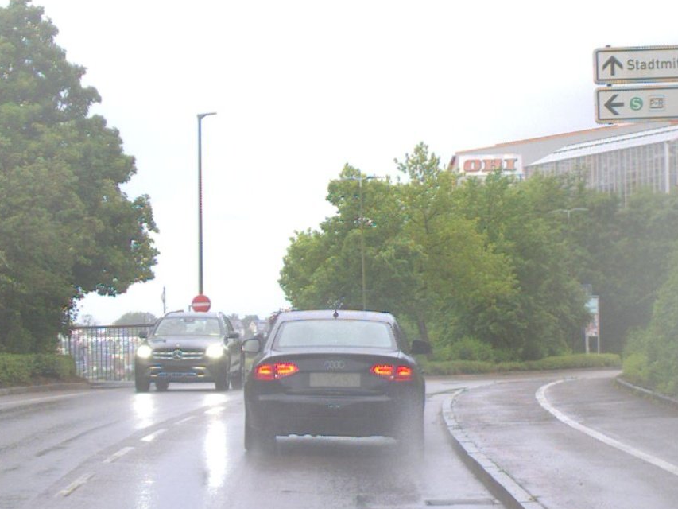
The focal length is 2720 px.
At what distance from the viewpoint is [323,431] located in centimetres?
2538

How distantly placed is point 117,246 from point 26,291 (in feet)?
25.7

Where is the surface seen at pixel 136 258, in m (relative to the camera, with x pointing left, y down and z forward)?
(4.69, 0.10, 62.83)

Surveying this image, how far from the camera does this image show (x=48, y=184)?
54.7 metres

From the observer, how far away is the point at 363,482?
25440 millimetres

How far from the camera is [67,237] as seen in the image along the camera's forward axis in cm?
5457

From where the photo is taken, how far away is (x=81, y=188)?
184 feet

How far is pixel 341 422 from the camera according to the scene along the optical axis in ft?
83.0

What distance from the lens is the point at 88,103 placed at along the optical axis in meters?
65.9

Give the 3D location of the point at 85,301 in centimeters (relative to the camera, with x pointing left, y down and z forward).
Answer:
(602, 111, 6467)

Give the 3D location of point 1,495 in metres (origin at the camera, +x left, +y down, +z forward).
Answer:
(2.51, 1.78, 20.21)

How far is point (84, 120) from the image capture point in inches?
2511

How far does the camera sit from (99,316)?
63.9 meters
